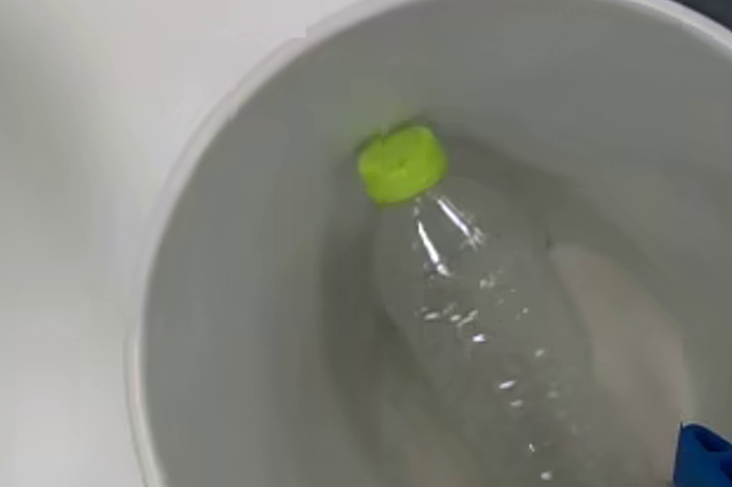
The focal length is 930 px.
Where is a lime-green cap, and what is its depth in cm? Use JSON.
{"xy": [401, 165], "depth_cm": 33.2}
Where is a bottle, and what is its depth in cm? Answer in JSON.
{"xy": [483, 307], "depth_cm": 34.3}
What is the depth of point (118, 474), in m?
0.508
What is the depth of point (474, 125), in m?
0.358
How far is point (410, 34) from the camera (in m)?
0.296
